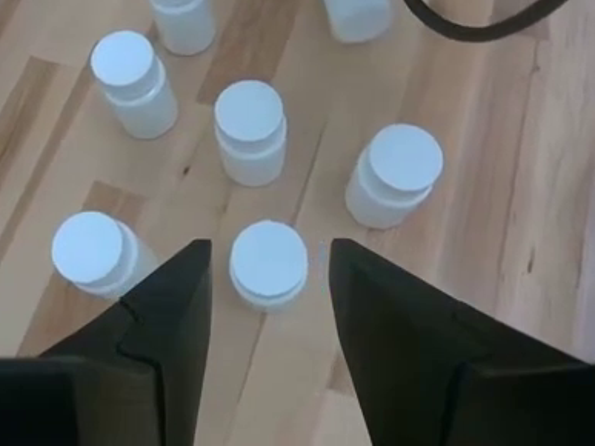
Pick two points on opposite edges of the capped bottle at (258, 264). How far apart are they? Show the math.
Actual size ~ 3.6 cm
Opposite edges: (229, 264), (308, 264)
Apparent size = 308 - 229 = 79 px
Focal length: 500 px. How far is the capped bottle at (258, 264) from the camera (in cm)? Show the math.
Depth = focal length * actual size / apparent size = 500 * 3.6 / 79 = 22.8 cm
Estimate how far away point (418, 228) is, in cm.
30.3
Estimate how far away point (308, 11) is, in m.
0.36
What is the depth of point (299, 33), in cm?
35.8
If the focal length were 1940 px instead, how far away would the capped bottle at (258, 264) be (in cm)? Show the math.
Depth = focal length * actual size / apparent size = 1940 * 3.6 / 79 = 88.4 cm
